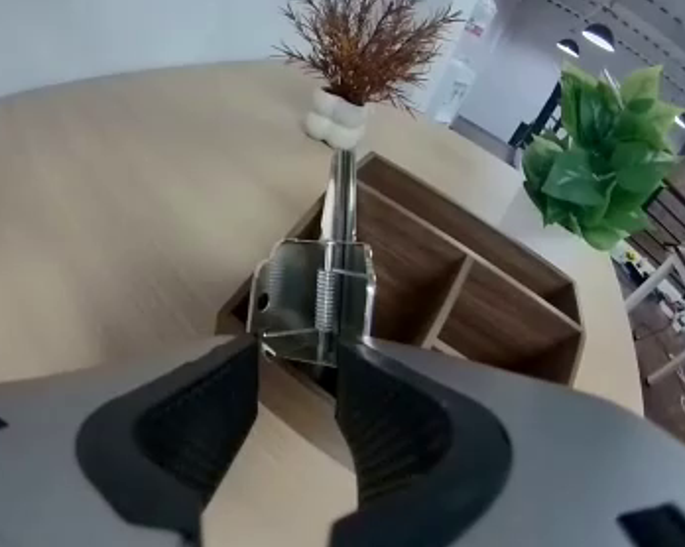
- pixel of the brown wooden organizer box: 522,258
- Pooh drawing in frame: No
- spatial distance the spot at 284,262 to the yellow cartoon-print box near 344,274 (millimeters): Not in frame
